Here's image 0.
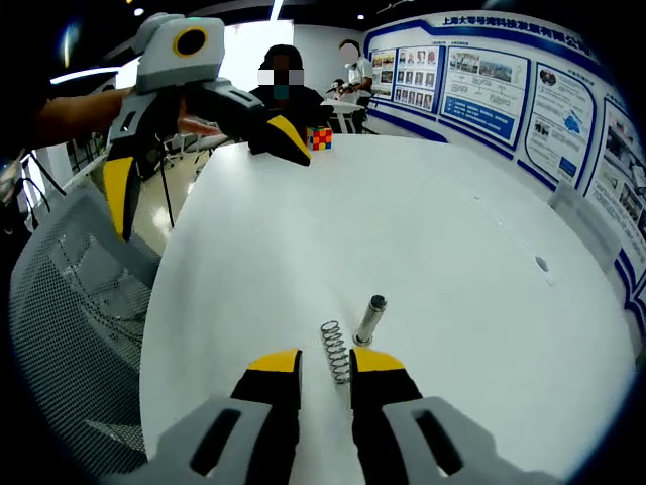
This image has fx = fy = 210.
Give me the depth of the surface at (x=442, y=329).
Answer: 17.2 cm.
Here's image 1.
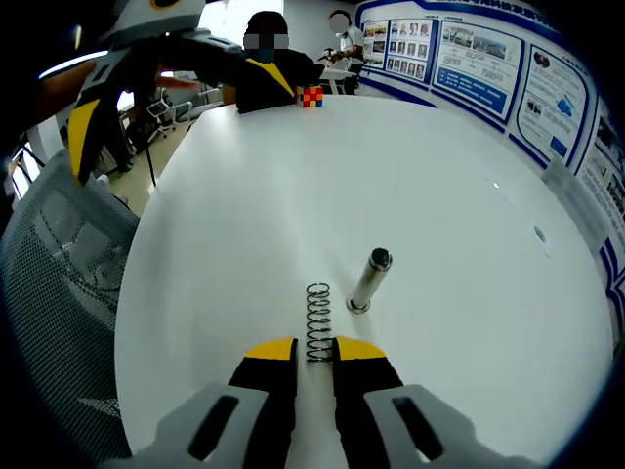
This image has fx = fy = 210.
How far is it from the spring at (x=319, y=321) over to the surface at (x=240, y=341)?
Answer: 5.5 cm.
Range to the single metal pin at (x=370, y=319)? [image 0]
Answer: 13.4 cm.
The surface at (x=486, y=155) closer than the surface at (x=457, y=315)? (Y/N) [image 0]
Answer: N.
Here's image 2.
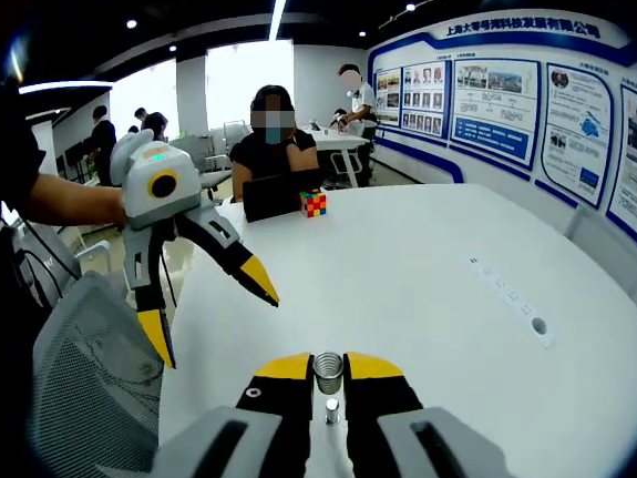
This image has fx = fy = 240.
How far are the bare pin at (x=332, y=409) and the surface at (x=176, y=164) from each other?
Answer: 24.3 cm.
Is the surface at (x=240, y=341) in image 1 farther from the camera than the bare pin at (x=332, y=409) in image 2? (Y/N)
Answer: N.
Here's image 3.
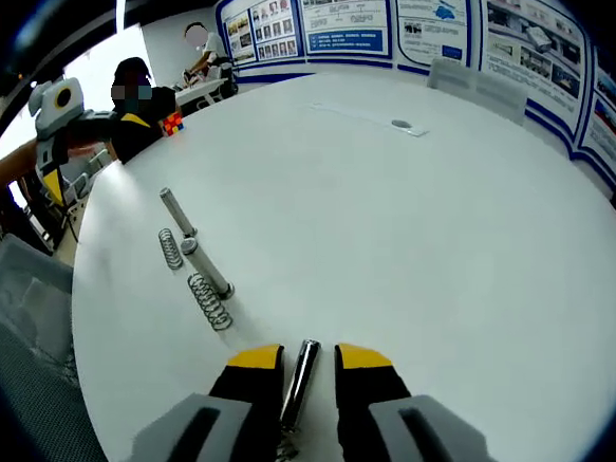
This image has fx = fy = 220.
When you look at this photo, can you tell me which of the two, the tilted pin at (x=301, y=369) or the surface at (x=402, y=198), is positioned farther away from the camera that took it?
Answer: The surface at (x=402, y=198).
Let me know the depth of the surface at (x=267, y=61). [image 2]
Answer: 347.6 cm.
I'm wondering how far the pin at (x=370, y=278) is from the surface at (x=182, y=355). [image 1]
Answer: 13.6 cm.
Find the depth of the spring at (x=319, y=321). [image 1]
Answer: 12.9 cm.
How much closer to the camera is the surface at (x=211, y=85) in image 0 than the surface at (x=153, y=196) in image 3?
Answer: 15.8 cm.
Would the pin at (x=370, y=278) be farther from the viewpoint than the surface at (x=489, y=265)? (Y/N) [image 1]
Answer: N.
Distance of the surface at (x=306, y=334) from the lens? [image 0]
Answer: 16.9 cm.
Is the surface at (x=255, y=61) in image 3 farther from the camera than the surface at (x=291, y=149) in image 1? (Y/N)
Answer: Y.
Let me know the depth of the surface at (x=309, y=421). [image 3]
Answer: 9.2 cm.
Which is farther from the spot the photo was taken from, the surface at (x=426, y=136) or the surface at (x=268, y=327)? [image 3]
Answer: The surface at (x=426, y=136).
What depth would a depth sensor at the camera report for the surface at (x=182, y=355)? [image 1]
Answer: 10.6 cm.
